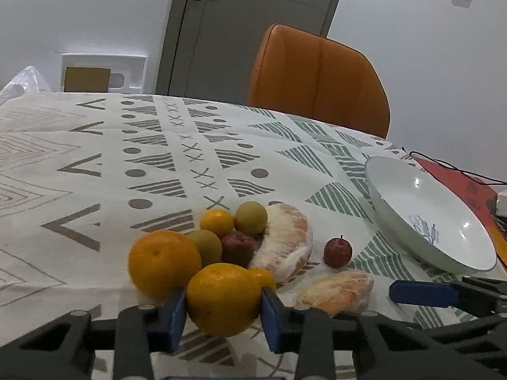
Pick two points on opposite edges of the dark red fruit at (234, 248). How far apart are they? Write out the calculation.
Real size ≈ 2.4 cm
Edges: (221, 243), (253, 255)
Apparent size = √((253 − 221)² + (255 − 243)²) = 34 px
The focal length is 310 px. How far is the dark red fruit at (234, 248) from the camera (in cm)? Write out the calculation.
Distance = focal length × real size ÷ apparent size = 310 × 2.4 ÷ 34 = 21.9 cm
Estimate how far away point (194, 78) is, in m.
1.551
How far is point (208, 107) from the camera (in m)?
0.447
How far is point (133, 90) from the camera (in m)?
1.491
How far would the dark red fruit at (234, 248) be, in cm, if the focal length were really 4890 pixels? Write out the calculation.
Distance = focal length × real size ÷ apparent size = 4890 × 2.4 ÷ 34 = 345.2 cm
